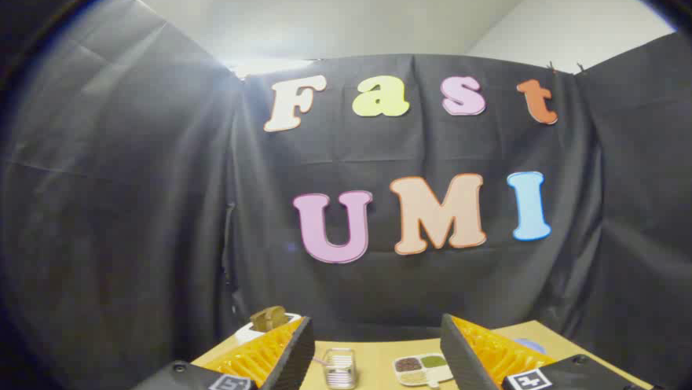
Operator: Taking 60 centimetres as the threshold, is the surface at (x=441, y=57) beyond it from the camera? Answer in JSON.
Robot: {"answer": true}
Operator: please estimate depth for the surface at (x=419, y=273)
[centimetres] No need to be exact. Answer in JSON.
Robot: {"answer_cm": 84}
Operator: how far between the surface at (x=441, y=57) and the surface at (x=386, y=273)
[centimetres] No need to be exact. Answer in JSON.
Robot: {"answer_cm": 116}
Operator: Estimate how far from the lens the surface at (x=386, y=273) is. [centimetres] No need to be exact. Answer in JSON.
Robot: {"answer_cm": 86}
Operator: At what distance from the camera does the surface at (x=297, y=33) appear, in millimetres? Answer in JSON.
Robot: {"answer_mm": 1580}
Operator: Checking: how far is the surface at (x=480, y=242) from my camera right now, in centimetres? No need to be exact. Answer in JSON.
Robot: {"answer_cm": 82}
